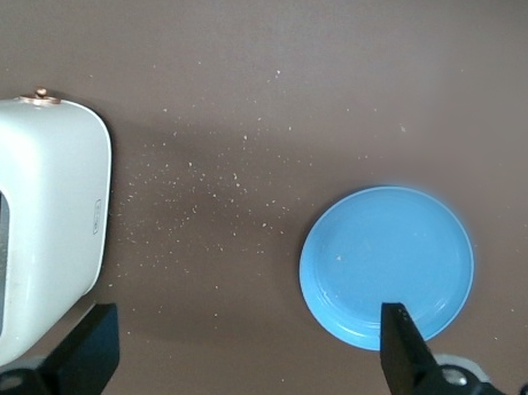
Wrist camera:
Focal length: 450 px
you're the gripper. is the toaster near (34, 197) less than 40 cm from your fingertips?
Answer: yes
